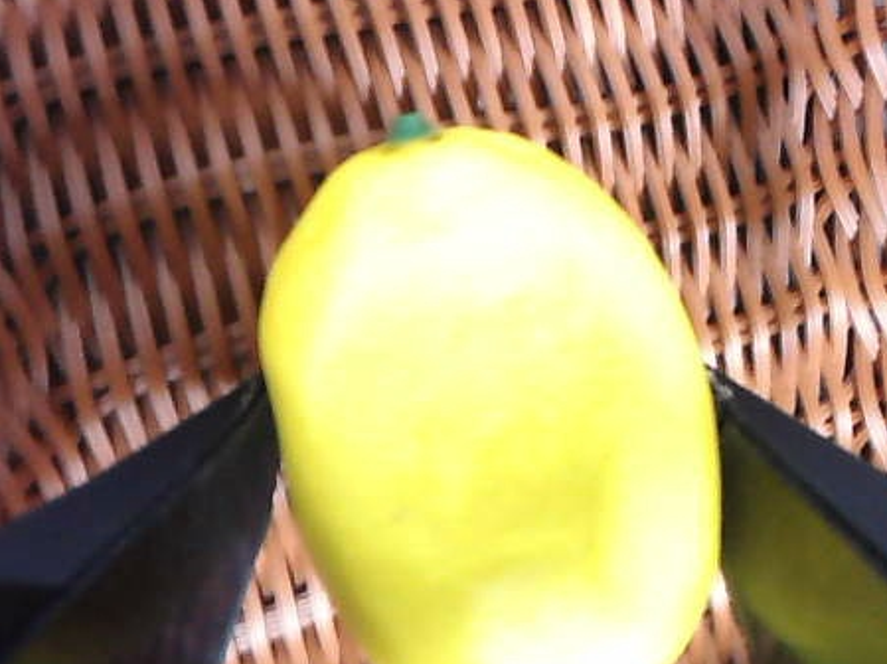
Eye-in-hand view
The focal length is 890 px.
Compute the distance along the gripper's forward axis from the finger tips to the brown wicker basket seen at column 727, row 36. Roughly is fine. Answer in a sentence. The axial distance from the jaws to the brown wicker basket seen at column 727, row 36 is 4 cm.
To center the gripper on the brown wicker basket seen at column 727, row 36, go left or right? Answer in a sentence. With respect to the fingers, the brown wicker basket seen at column 727, row 36 is located on the right.
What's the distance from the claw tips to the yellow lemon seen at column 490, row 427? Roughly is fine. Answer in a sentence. The yellow lemon seen at column 490, row 427 sits 3 cm from the gripper's fingertips.
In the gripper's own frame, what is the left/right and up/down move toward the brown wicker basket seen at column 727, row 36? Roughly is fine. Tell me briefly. Move 4 cm to the right and 5 cm up.
